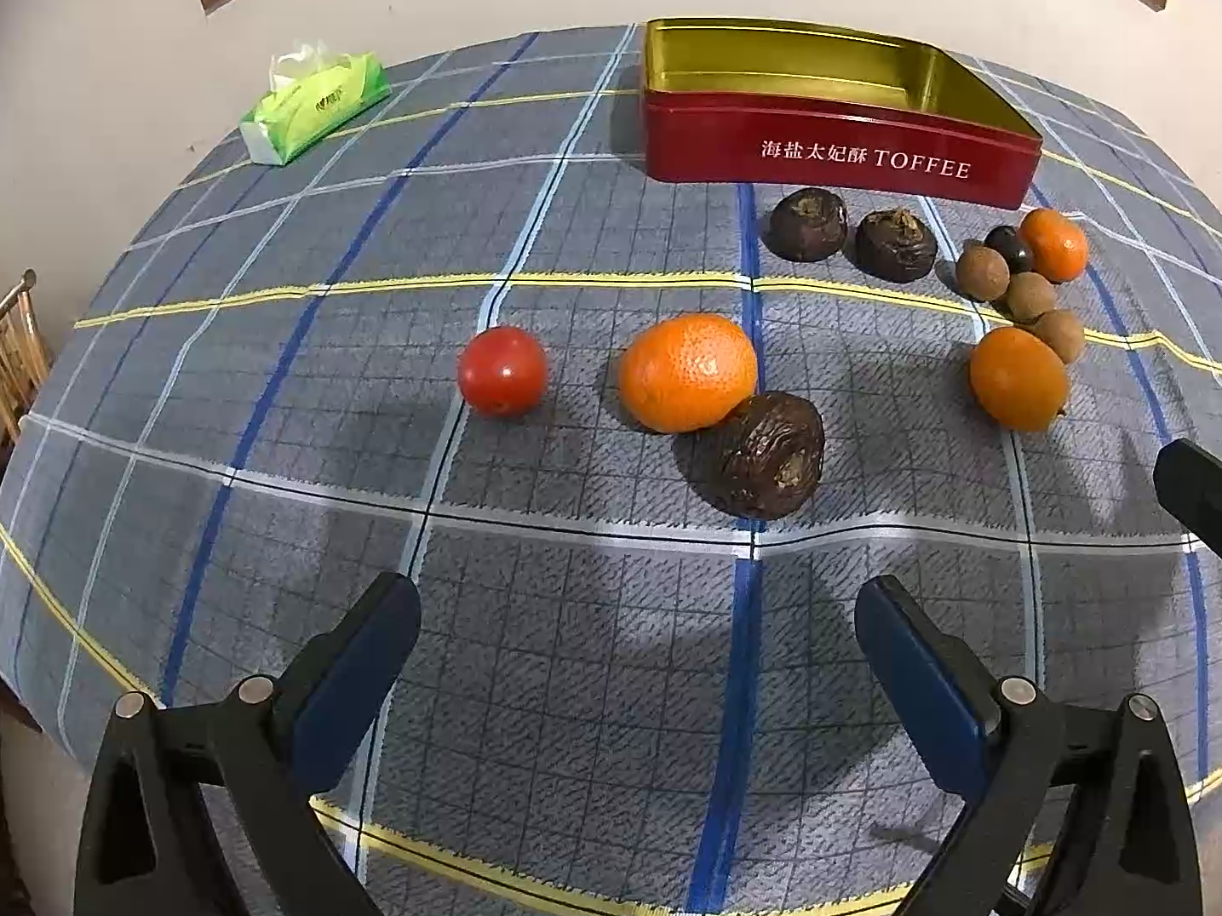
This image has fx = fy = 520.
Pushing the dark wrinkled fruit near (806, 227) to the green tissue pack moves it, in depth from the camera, farther
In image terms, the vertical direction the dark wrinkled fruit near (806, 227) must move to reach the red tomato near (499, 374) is down.
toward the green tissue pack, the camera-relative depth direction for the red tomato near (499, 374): farther
